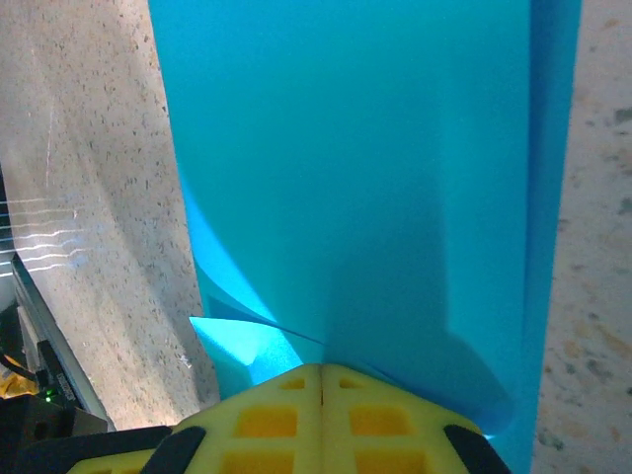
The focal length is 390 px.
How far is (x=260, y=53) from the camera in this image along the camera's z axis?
3.52 inches

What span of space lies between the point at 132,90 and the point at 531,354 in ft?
0.532

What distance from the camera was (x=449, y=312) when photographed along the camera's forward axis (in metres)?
0.068

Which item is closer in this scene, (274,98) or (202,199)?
(274,98)

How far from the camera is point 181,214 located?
140 millimetres

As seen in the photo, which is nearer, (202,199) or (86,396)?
(202,199)

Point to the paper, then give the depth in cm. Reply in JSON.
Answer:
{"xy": [375, 148], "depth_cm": 7.2}

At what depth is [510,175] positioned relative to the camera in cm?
5.7

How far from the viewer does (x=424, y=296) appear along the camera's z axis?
0.071 metres

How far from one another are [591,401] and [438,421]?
2.3 centimetres

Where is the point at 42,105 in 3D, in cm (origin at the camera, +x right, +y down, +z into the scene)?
(-19.2, -9.5, 26.8)

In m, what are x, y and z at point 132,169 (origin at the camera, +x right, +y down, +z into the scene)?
(-0.080, -0.031, 0.167)

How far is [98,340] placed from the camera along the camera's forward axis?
263 mm

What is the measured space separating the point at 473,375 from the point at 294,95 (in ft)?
0.217

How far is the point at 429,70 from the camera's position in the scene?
6.2 cm

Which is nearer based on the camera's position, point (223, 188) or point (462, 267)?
point (462, 267)

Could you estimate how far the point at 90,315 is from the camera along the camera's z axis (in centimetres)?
26.8

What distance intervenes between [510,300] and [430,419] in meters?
0.024
